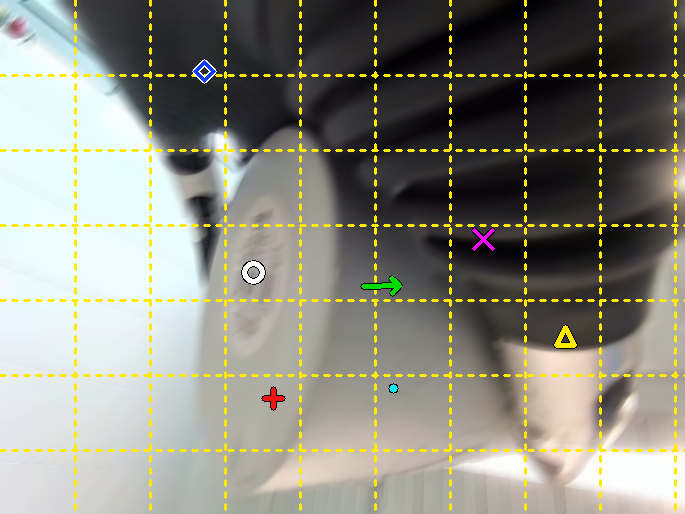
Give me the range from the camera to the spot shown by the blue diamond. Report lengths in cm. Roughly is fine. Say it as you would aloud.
seven centimetres
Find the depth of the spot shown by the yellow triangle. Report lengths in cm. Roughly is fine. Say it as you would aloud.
seven centimetres
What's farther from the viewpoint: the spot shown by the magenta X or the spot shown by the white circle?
the spot shown by the white circle
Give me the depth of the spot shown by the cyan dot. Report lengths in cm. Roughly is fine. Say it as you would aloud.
seven centimetres
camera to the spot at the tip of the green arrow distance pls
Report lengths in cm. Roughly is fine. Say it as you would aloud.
seven centimetres
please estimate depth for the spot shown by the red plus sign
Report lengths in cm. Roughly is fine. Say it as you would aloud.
seven centimetres
